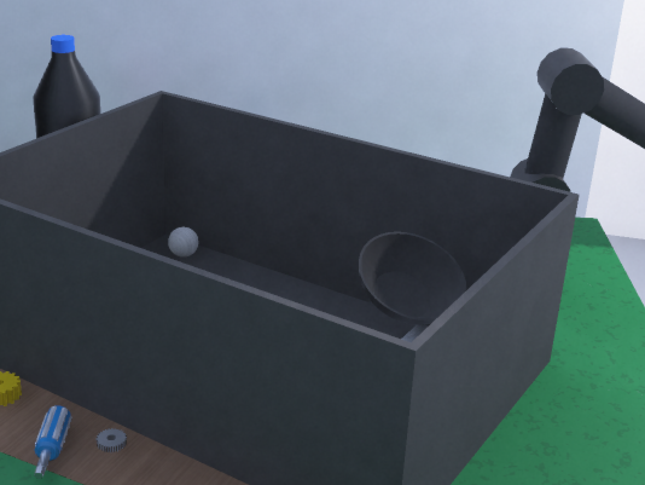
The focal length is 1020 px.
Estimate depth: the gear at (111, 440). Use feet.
3.4 feet
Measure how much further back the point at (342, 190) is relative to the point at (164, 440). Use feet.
0.8 feet
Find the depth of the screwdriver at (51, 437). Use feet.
3.3 feet
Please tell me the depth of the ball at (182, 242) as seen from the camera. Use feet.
4.6 feet
